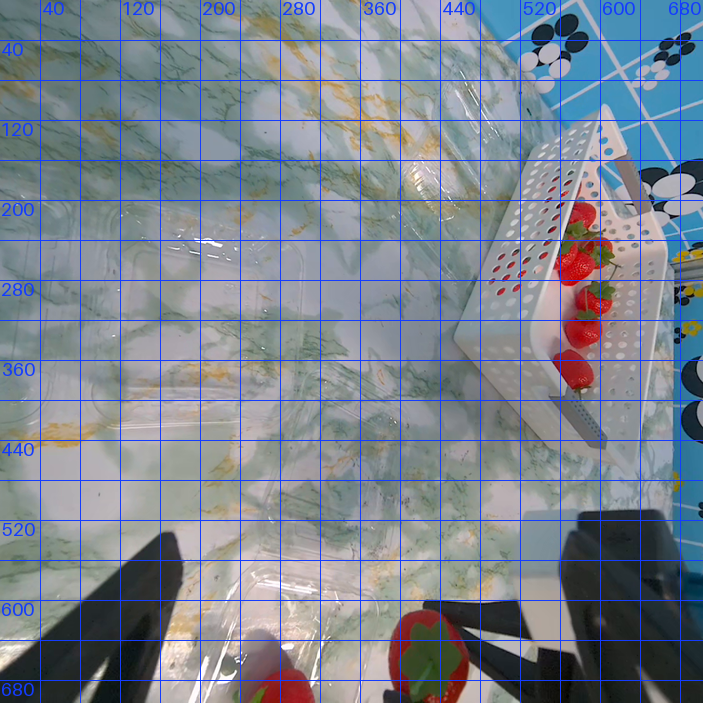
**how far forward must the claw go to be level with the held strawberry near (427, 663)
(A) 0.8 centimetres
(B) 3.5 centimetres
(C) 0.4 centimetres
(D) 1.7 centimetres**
(B) 3.5 centimetres

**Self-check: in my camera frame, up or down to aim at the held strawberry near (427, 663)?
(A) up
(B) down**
(B) down

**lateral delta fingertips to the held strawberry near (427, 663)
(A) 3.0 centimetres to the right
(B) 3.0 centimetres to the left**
(A) 3.0 centimetres to the right

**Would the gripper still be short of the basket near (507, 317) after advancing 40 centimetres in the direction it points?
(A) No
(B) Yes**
(A) No

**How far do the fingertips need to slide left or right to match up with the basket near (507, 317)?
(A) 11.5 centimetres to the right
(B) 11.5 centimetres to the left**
(A) 11.5 centimetres to the right

